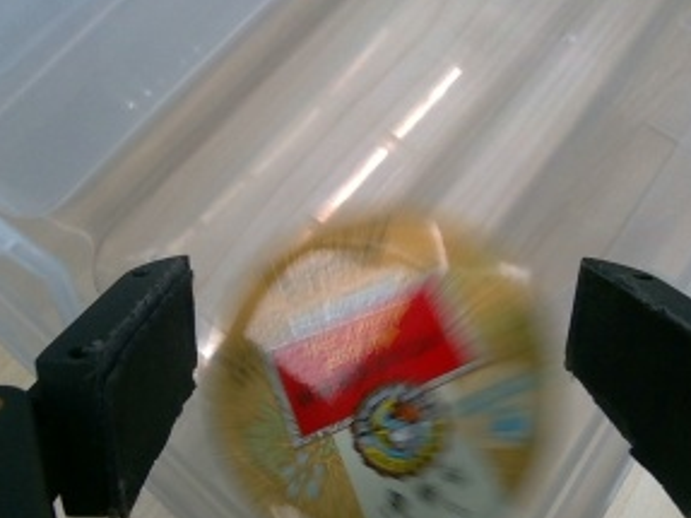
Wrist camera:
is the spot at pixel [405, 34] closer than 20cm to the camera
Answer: no
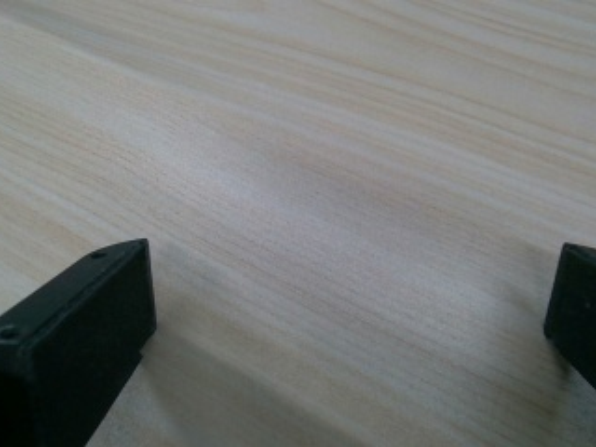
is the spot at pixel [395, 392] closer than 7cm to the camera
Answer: no
